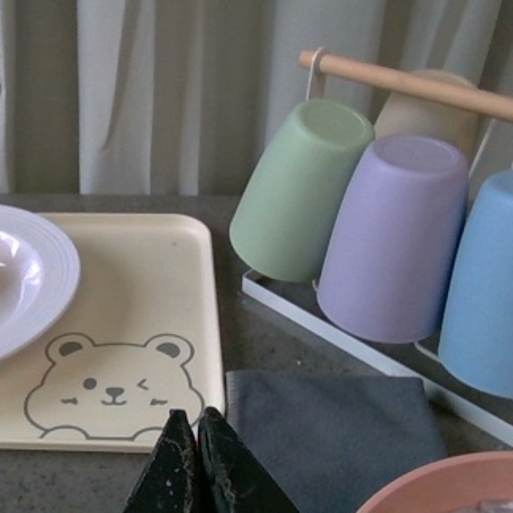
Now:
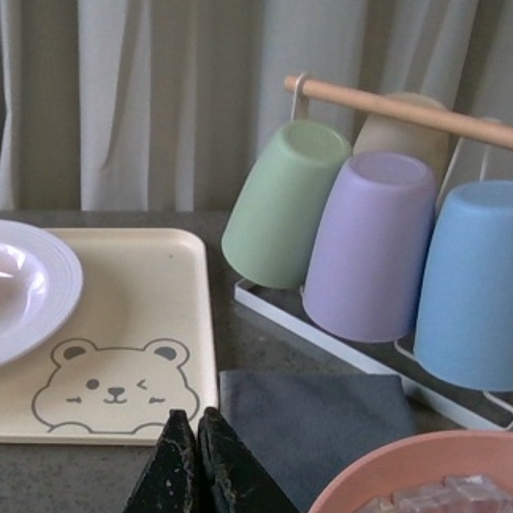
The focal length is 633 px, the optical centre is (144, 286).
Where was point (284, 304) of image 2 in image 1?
[295, 298]
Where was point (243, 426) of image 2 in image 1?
[251, 433]
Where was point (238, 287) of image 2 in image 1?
[245, 278]
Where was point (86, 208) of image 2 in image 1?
[85, 191]
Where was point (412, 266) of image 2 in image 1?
[440, 261]
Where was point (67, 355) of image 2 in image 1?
[62, 351]
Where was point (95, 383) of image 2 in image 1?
[93, 383]
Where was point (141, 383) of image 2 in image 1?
[142, 383]
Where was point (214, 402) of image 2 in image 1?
[220, 405]
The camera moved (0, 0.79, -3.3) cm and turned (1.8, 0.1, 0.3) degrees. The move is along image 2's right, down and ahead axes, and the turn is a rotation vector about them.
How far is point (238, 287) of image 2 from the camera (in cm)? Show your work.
Same point in image 1: (245, 278)
Lens distortion: small
With the camera's turn undone = (245, 278) rotated by (-1.8, -0.1, -0.3) degrees = (244, 297)
Disparity in y = 297 − 287 = 10 px
Pixels from centre = 297 − 286 = 11 px
Depth = (focal length × move down − pixels from centre × move ahead) ÷ disparity = (633 × 0.79 − 11 × (-3.3)) ÷ 10 = (500.07 − (-36.3)) ÷ 10 = 536.37 ÷ 10 = 53.6 cm
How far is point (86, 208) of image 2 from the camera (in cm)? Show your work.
Same point in image 1: (85, 191)
Lens distortion: small
With the camera's turn undone = (85, 191) rotated by (-1.8, -0.1, -0.3) degrees = (84, 212)
Disparity in y = 212 − 208 = 4 px, too small to triangulate
Depth by eye ≈ 68.2 cm
